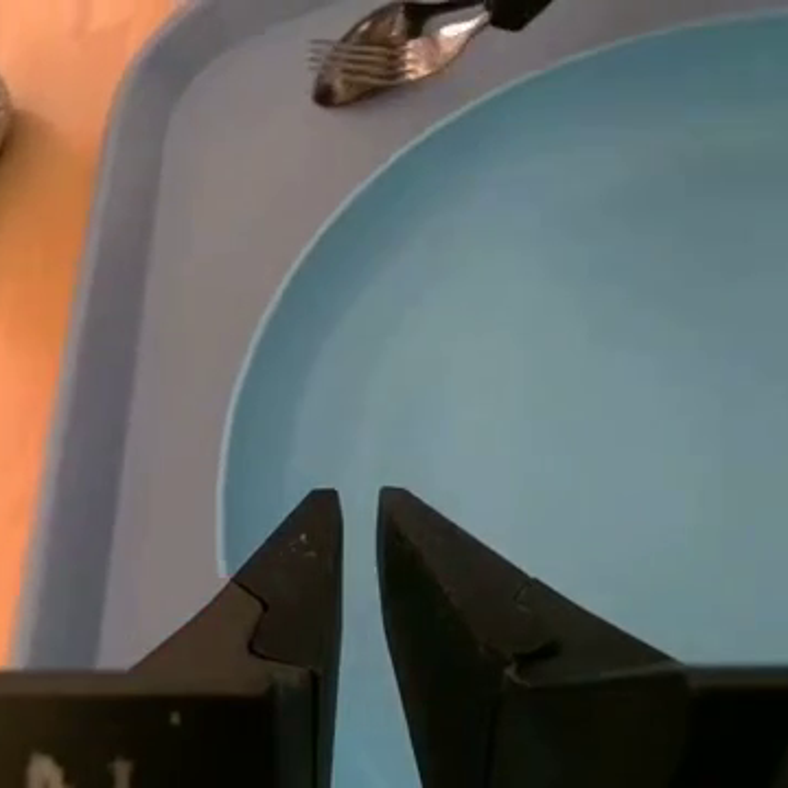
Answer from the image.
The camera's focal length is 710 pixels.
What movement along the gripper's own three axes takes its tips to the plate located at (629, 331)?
0.083 m to the right, 0.005 m up, 0.103 m forward

